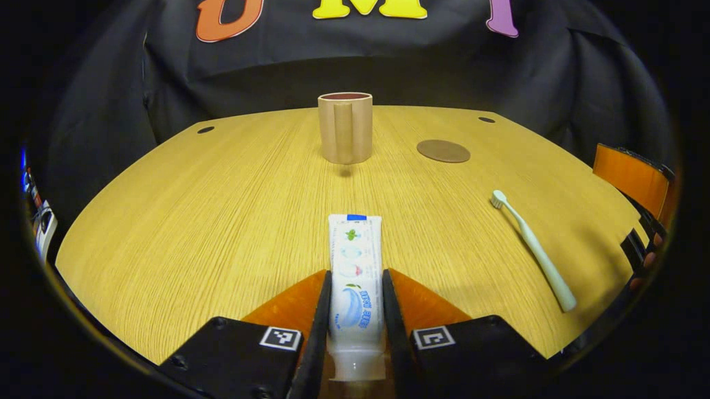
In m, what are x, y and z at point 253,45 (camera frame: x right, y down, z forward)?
(-0.331, -0.546, 0.475)

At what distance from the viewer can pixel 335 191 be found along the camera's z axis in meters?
0.244

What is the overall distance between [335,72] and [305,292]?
0.664 metres

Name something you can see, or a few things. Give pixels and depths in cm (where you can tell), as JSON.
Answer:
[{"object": "round brown coaster", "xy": [443, 151], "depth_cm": 32.3}, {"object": "white toothpaste tube", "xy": [354, 277], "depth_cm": 13.0}, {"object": "pale toothbrush", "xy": [542, 257]}, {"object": "beige cup", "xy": [344, 128], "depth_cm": 25.0}, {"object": "wooden desktop", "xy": [209, 208], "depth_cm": 21.6}]

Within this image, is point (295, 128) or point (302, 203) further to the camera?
point (295, 128)

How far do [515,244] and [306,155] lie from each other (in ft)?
1.000

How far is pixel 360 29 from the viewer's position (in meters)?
0.462

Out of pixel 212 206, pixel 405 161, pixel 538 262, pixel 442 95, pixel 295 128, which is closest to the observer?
pixel 538 262

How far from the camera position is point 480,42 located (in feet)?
1.437

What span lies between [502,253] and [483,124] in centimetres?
46.0

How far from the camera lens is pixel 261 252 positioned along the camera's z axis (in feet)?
0.565

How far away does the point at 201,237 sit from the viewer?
0.583 ft

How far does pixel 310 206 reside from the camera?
0.224 m

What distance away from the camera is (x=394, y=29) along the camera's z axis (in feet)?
1.497

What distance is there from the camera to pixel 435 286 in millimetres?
143

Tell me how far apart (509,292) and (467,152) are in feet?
0.879

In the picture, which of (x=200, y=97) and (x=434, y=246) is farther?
(x=200, y=97)

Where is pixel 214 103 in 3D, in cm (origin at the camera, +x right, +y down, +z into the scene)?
(-50.1, -37.5, 59.0)
